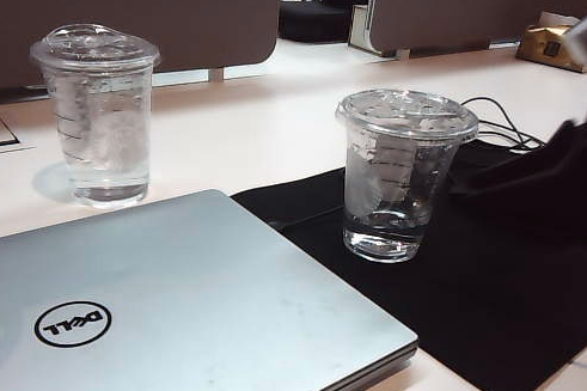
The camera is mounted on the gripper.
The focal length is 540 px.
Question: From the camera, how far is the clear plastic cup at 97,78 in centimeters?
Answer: 40.1 centimeters.

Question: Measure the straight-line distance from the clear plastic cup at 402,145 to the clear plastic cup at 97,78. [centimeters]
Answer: 22.6 centimeters.

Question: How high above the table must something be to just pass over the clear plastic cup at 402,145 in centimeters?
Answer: 11.3 centimeters.

